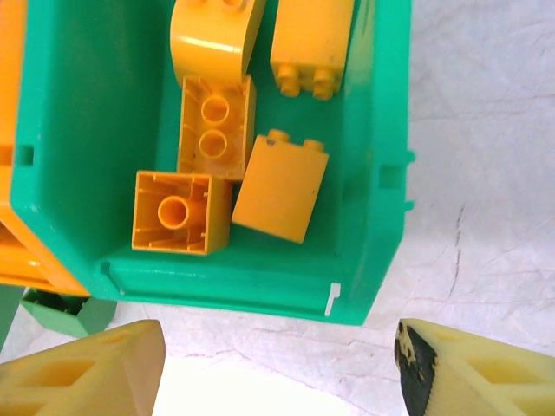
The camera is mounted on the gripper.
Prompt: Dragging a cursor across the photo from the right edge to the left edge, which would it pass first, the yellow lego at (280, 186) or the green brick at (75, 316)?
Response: the yellow lego

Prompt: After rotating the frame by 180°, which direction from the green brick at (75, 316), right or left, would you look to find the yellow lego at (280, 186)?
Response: left

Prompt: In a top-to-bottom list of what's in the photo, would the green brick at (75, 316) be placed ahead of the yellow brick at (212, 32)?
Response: no

